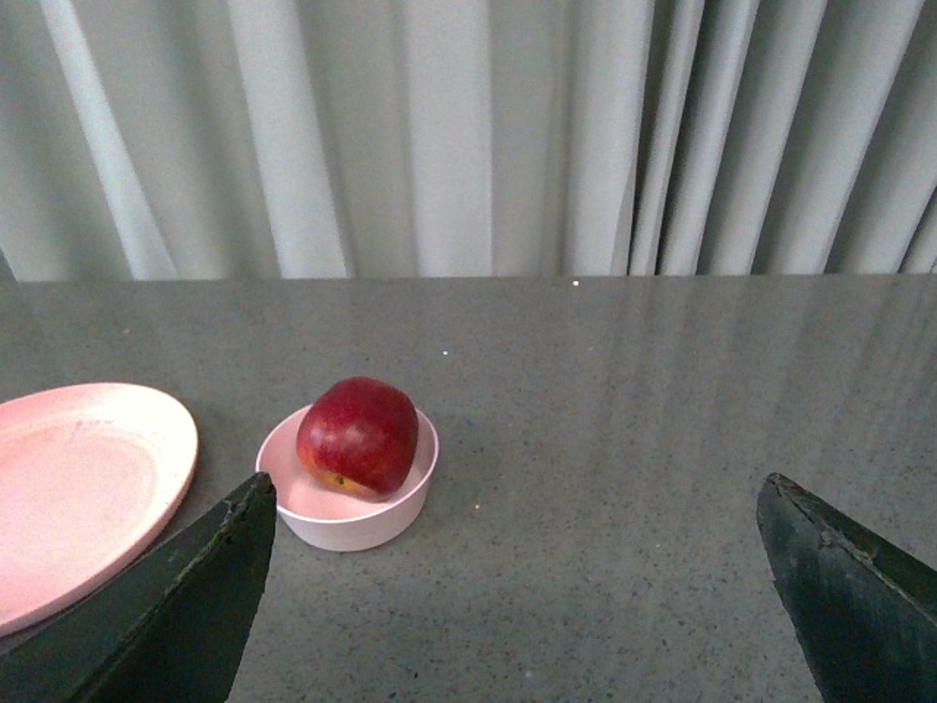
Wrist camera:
Prompt: If you stood opposite the camera facing the lens, which side is the plate at pixel (x=95, y=454) on, left or right?
Response: right

Prompt: Turning the image 90 degrees counterclockwise, in which half would the plate at pixel (x=95, y=454) land, top or bottom?
Response: bottom

